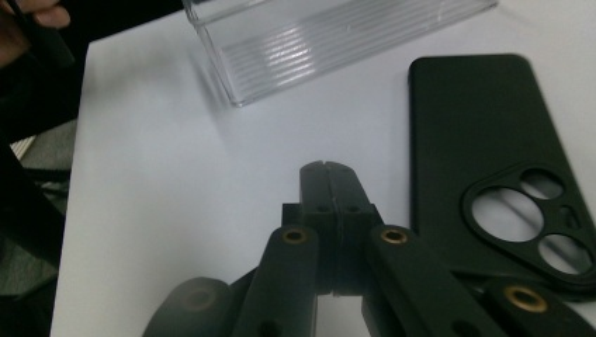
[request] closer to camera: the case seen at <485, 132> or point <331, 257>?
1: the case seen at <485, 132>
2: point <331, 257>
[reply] 2
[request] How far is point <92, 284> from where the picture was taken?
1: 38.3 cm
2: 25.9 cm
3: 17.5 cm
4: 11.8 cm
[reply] 3
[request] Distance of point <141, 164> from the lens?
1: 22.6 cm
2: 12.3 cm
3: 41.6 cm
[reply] 1
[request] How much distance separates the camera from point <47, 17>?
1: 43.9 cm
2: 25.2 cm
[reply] 2
